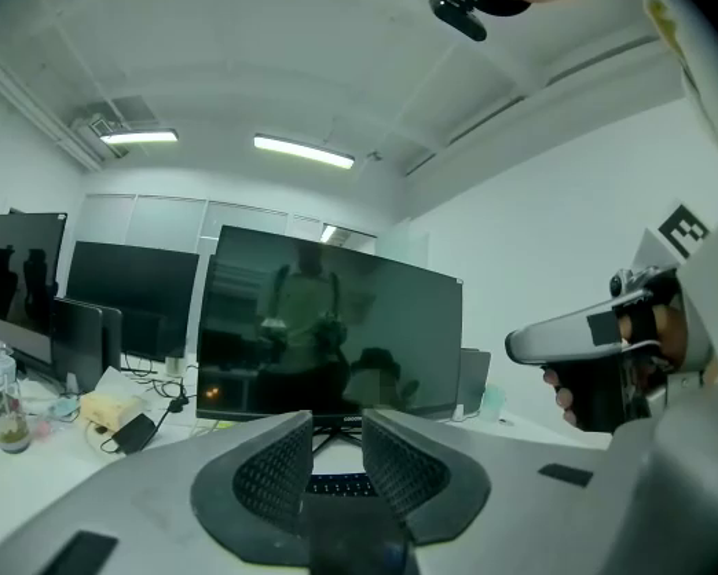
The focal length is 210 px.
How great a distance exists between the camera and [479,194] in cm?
199.3

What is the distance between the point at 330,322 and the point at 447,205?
8.436 feet

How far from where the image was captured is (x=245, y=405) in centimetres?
29.8

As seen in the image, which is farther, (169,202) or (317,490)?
(169,202)

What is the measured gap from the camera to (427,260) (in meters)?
2.56

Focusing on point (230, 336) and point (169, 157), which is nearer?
point (230, 336)

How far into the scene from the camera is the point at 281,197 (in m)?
2.81

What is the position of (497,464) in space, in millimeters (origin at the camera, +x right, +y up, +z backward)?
(46, -54, -47)

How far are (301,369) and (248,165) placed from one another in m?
3.37

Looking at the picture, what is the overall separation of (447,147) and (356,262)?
10.273 ft

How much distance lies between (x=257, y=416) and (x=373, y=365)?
0.820 ft

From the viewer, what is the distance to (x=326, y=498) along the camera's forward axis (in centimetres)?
23.0

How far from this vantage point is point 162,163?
2083mm

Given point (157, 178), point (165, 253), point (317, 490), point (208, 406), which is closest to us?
point (317, 490)

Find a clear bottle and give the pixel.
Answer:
(10, 409)

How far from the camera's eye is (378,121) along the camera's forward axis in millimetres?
2343

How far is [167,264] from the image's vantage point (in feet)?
1.75

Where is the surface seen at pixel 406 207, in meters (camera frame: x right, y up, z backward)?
(0.804, 1.349, -3.399)
